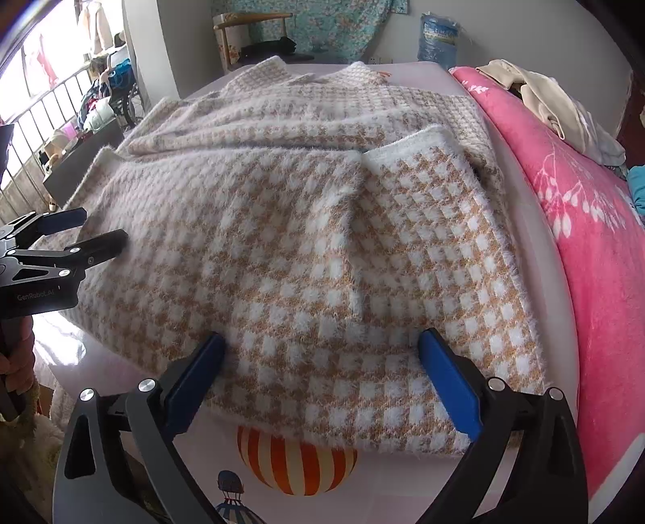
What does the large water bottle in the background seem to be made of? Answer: It seems to be made of clear bluish plastic.
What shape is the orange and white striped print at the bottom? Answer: It is rounded, like a hot air balloon.
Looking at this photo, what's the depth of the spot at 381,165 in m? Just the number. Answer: 0.151
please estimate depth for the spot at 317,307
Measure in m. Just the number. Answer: 0.106
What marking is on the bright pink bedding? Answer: Pale floral or leafy sprigs.
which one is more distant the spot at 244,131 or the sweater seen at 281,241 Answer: spot at 244,131
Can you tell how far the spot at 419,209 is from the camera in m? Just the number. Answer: 0.139
